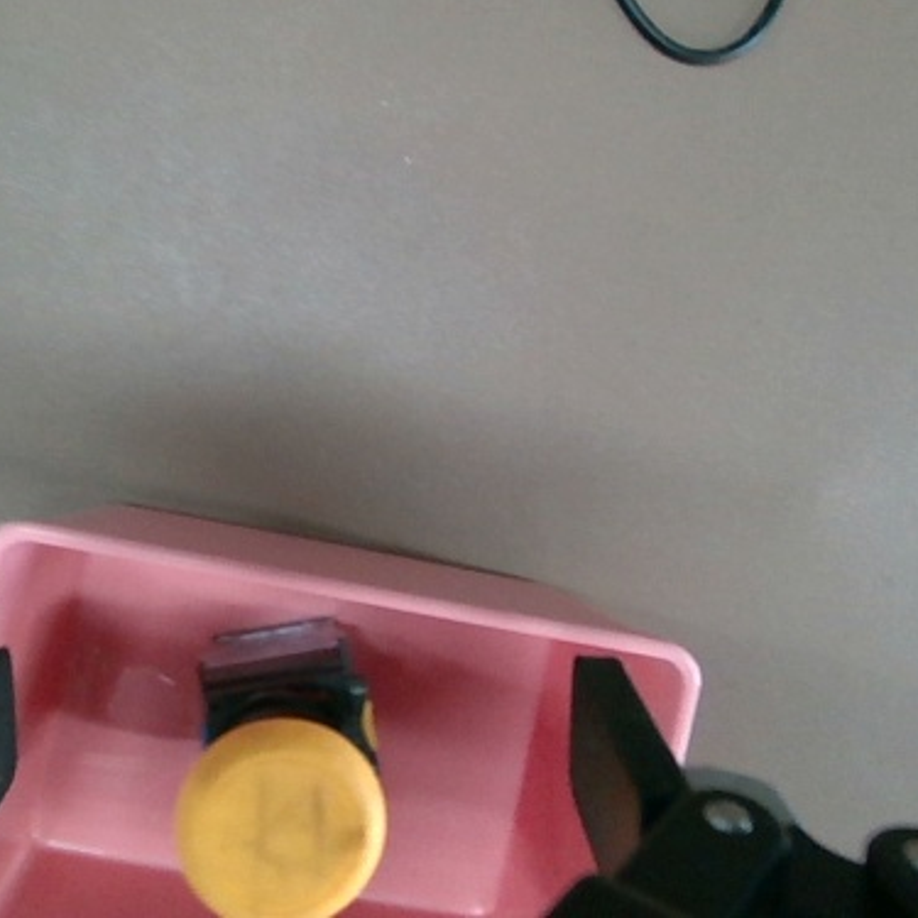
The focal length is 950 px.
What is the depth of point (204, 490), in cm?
25.2
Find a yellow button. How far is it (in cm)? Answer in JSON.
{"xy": [285, 801], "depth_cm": 17.1}
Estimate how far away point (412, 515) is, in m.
0.256
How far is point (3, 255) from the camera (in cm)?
24.7
